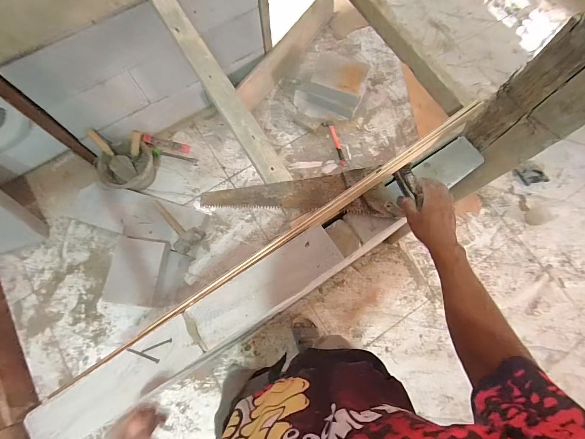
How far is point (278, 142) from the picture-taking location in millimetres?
1508

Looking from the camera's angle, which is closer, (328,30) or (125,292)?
(125,292)

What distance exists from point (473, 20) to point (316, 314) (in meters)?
1.751

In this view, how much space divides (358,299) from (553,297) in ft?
2.718

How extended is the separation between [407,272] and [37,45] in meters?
1.555

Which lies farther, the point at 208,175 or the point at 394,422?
the point at 208,175

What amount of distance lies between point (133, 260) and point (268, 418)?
106.4 centimetres

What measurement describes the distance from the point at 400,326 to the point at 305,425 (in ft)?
3.514

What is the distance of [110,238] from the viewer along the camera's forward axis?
53.38 inches

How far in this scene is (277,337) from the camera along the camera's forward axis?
1.280 m

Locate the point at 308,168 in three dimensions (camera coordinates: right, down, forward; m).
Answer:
(0.079, -0.251, 1.479)

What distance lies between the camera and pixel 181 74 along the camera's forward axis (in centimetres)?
128.5

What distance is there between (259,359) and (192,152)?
3.295 ft

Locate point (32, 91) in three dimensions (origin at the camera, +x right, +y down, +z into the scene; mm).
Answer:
(-884, -435, 1030)

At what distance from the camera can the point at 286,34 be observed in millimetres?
1485

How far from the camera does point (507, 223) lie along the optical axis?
1392mm

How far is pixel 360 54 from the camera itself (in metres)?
1.609

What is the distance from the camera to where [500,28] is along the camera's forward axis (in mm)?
1695

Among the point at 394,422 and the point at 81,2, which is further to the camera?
the point at 81,2

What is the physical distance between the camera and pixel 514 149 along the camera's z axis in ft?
1.907

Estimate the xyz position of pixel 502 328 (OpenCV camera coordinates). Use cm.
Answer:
(27.7, 14.4, 40.1)

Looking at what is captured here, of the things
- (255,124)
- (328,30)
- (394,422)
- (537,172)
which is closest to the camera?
(394,422)

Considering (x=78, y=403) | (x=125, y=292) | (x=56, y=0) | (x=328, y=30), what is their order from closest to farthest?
(x=78, y=403)
(x=56, y=0)
(x=125, y=292)
(x=328, y=30)
